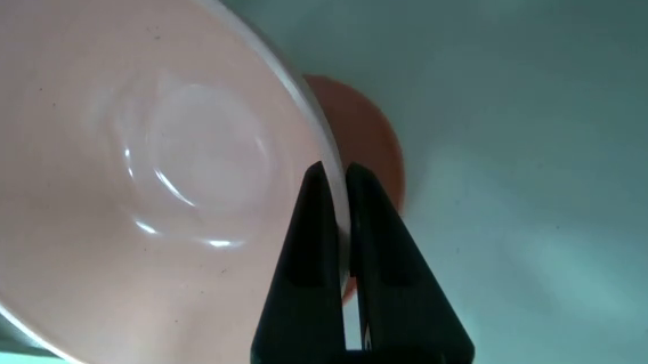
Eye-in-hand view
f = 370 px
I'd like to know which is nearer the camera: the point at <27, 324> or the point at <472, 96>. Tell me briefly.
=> The point at <27, 324> is nearer the lens.
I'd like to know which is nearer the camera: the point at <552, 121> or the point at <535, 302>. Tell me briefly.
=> The point at <535, 302> is nearer the lens.
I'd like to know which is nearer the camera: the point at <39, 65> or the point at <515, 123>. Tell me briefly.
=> The point at <39, 65> is nearer the lens.
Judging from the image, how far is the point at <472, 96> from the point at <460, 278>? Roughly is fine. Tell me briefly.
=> They're about 9 centimeters apart.
